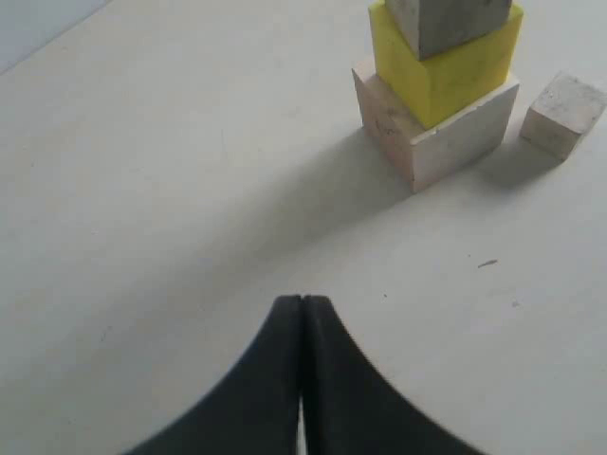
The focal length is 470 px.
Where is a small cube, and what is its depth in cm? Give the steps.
Pixel: (570, 106)
Opposite edges: (537, 98), (588, 131)
Apparent size = √((588 - 537)² + (131 - 98)²) = 61 px
Physical size ≈ 4.0 cm
Depth = focal length × physical size / apparent size = 470 × 4.0 / 61 = 30.8 cm
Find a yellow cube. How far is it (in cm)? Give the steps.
Pixel: (437, 85)
Opposite edges: (375, 63), (508, 68)
Apparent size = √((508 - 375)² + (68 - 63)²) = 133 px
Physical size ≈ 8.1 cm
Depth = focal length × physical size / apparent size = 470 × 8.1 / 133 = 28.6 cm
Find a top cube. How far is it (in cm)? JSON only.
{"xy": [434, 26], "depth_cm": 23.3}
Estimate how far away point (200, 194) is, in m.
0.419
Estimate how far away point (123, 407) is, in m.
0.361
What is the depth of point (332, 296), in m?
0.357
